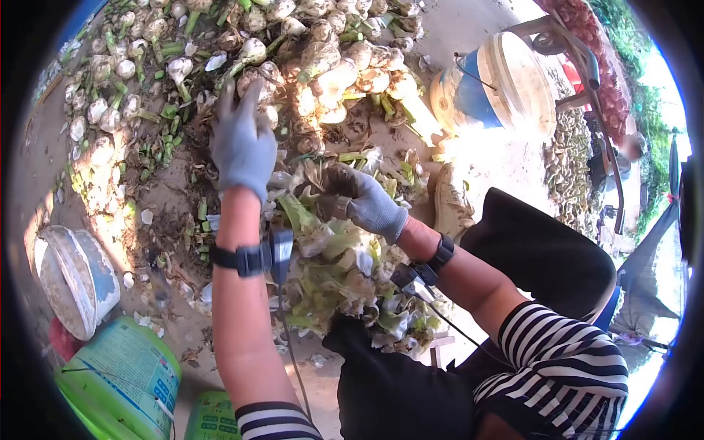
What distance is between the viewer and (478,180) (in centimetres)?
59.5

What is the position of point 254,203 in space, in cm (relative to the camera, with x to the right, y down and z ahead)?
(-11.0, -1.0, 23.1)

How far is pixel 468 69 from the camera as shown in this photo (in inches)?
14.19

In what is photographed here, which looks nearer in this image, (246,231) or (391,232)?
(246,231)

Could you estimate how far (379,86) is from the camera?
1.211 feet

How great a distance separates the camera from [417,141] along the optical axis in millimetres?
510

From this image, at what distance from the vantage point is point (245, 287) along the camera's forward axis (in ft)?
0.70

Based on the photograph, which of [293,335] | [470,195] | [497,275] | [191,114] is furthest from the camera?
[470,195]

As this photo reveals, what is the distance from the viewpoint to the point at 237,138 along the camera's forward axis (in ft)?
0.70

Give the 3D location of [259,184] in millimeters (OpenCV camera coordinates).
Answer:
(-105, -30, 232)

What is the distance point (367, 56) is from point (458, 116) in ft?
0.83

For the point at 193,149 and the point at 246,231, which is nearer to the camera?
the point at 246,231

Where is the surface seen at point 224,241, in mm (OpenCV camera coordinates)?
(-141, 32, 213)

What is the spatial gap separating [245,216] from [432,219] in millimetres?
444

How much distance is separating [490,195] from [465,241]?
0.397ft

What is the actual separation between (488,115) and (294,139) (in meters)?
0.39

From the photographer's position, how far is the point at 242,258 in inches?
8.48

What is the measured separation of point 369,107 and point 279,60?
0.737ft

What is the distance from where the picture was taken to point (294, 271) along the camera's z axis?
0.38 meters

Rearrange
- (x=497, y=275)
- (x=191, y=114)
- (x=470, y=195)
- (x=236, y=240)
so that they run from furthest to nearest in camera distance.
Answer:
(x=470, y=195)
(x=191, y=114)
(x=497, y=275)
(x=236, y=240)

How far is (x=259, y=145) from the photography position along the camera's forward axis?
0.23 m

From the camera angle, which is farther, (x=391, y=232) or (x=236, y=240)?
(x=391, y=232)

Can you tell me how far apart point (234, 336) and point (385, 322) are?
0.32 metres
